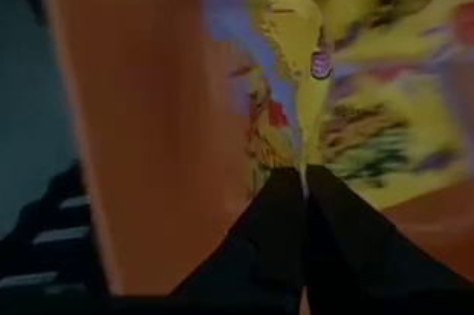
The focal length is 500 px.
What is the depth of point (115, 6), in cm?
13.4
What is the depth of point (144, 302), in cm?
3.5
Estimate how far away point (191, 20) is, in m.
0.175
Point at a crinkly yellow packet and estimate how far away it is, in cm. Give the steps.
Location: (401, 150)
Edge pixels: (321, 157), (455, 110)
Apparent size = √((455 - 321)² + (157 - 110)²) = 142 px
Physical size ≈ 5.3 cm
Depth = focal length × physical size / apparent size = 500 × 5.3 / 142 = 18.7 cm
